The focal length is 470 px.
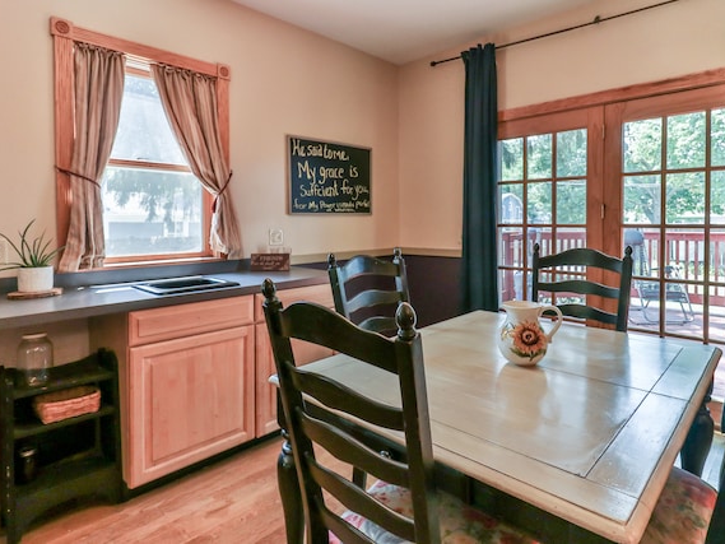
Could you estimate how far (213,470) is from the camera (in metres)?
2.36

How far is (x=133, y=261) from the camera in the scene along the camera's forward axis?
2.62 m

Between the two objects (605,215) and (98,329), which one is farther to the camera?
(605,215)

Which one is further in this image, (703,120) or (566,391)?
(703,120)

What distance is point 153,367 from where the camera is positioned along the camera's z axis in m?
2.11

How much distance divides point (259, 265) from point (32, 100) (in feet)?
4.67

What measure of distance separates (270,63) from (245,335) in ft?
6.21

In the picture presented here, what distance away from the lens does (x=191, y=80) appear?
2.74 meters

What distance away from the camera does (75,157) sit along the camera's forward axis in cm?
231

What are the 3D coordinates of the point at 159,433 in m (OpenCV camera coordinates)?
(-0.93, 0.74, 2.15)

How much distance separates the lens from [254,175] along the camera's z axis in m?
3.11

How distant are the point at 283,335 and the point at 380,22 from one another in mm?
2954

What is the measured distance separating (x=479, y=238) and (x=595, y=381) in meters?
2.28

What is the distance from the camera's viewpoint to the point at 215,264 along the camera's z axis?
2925mm

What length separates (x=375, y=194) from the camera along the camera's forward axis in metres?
4.01

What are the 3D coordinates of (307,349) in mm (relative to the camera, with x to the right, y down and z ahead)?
(-328, 465, 2803)

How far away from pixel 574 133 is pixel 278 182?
6.76ft

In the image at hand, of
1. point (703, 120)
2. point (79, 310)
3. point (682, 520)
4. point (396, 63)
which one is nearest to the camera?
point (682, 520)

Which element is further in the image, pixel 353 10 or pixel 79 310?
pixel 353 10

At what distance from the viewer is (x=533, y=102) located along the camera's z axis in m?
3.35

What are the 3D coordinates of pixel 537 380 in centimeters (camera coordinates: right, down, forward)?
(51, 32, 137)

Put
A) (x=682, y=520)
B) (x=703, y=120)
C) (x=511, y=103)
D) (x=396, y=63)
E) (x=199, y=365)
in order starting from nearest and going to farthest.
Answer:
1. (x=682, y=520)
2. (x=199, y=365)
3. (x=703, y=120)
4. (x=511, y=103)
5. (x=396, y=63)

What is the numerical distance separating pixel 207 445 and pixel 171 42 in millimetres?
2218
